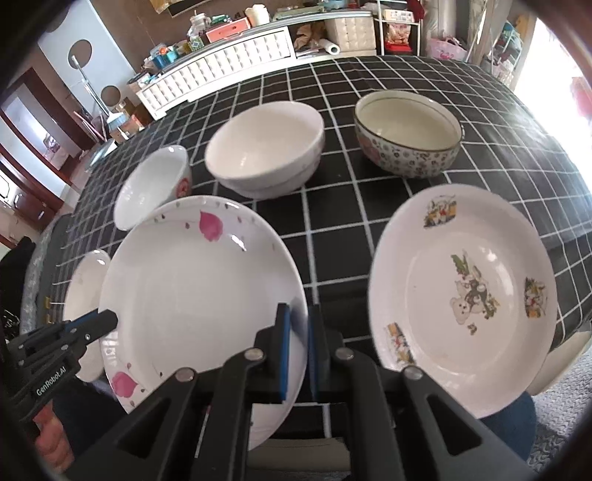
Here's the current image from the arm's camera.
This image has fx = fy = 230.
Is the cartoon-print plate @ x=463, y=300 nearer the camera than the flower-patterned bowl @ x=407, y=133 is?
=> yes
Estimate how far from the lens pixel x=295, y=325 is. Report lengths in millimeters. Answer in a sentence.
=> Relative to the camera, pixel x=295, y=325 sits at a depth of 116 mm.
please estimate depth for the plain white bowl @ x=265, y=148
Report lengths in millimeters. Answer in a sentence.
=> Seen from the camera, the plain white bowl @ x=265, y=148 lies at a depth of 221 mm.
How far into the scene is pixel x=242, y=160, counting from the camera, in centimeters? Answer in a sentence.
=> Relative to the camera, pixel x=242, y=160 sits at a depth of 22 cm.
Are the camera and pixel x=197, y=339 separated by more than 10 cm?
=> yes
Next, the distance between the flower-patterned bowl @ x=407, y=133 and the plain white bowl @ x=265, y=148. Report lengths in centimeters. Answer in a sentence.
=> The direct distance between the flower-patterned bowl @ x=407, y=133 and the plain white bowl @ x=265, y=148 works out to 15 cm.
